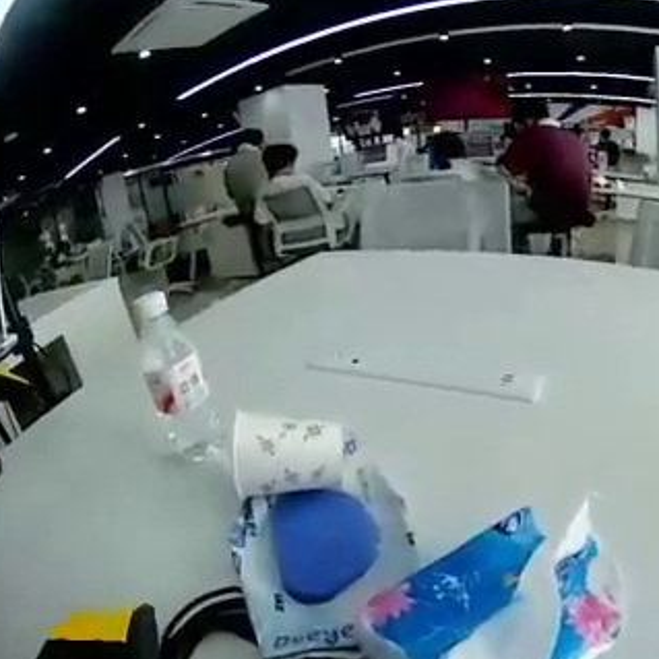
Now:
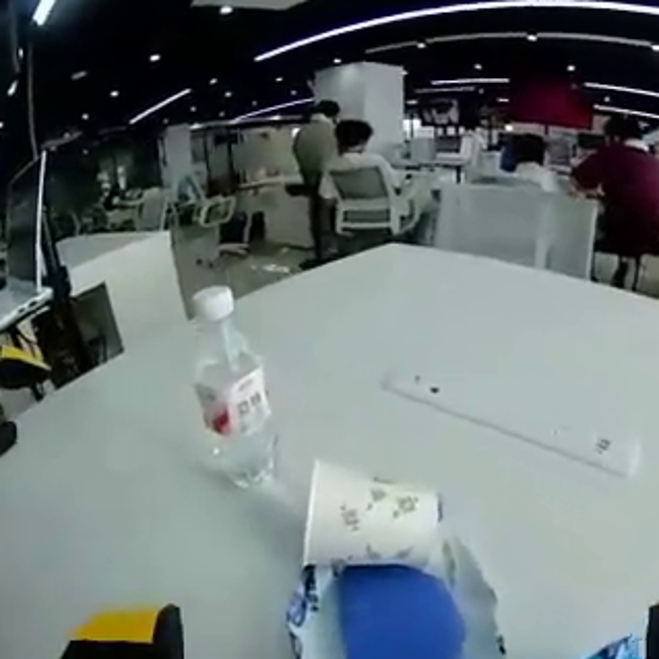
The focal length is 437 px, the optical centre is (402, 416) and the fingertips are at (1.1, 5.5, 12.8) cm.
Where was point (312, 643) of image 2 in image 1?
[251, 558]
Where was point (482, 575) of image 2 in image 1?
[390, 486]
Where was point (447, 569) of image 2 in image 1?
[361, 487]
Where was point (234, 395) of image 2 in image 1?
[175, 376]
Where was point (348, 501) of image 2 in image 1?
[263, 433]
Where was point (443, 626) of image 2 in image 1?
[359, 531]
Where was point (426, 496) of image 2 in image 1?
[333, 425]
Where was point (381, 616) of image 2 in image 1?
[306, 529]
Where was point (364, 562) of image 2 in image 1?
[289, 488]
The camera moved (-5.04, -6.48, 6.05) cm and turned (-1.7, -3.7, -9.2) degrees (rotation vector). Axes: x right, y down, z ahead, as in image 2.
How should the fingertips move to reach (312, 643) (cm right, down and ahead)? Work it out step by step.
Same point in image 1: (251, 558)
Lens distortion: too large to triangulate
Depth by eye ≈ 24.2 cm
Right of the camera ≈ -5.6 cm
Down from the camera ≈ 14.2 cm
From the fingertips = (right, down, depth) - fingertips = (-5.6, 14.2, 24.2) - (1.1, 5.5, 12.8) = (-6.7, 8.7, 11.4) cm
Between the fingers? no
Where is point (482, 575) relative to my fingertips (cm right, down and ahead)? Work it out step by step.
Same point in image 1: (390, 486)
Lens distortion: too large to triangulate
Depth by eye ≈ 28.6 cm
Right of the camera ≈ 5.6 cm
Down from the camera ≈ 11.1 cm
From the fingertips = (right, down, depth) - fingertips = (5.6, 11.1, 28.6) - (1.1, 5.5, 12.8) = (4.5, 5.6, 15.8) cm
Between the fingers? no
